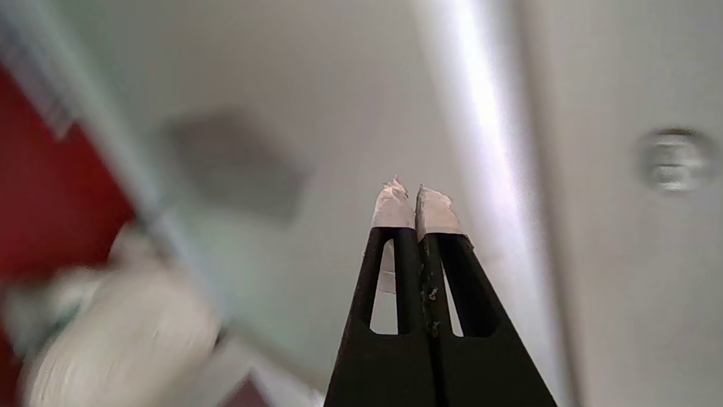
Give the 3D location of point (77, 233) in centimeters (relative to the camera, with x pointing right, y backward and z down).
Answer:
(-45.9, -71.3, 4.9)

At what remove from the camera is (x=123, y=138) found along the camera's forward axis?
618 mm

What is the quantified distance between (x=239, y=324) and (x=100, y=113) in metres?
0.377

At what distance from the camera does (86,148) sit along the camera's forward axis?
726mm

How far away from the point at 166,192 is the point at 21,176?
0.745 ft

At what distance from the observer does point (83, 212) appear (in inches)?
28.39

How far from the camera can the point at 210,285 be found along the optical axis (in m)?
0.690

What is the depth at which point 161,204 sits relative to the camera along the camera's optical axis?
0.640 m

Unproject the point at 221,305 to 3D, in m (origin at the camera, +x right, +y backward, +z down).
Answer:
(-0.227, -0.705, 0.165)

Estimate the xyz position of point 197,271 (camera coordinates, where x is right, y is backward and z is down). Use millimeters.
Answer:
(-253, -676, 106)

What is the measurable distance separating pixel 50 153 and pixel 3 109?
3.18 inches

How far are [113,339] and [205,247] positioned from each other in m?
0.177

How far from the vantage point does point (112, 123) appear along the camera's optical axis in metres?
0.613

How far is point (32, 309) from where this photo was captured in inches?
22.32

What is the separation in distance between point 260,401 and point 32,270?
1.372ft

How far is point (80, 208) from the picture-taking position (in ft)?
2.356

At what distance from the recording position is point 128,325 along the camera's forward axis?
63.3cm

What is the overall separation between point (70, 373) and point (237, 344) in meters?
0.234
